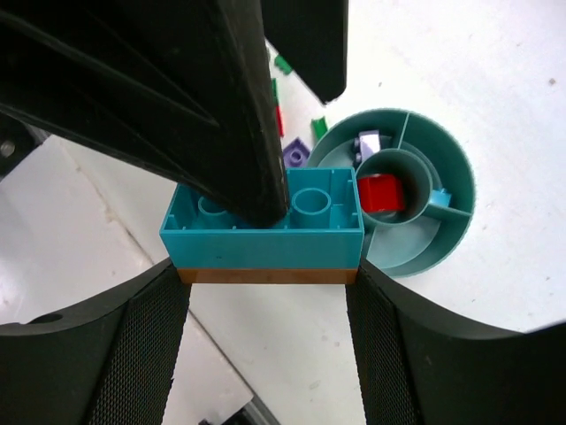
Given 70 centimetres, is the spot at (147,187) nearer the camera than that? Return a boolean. True
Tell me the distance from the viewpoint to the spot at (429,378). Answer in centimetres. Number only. 6.2
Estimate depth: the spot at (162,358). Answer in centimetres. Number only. 10.9
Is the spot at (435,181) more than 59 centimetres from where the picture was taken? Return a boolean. False
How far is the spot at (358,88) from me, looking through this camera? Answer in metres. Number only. 0.406
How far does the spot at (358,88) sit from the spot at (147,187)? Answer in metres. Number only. 0.281
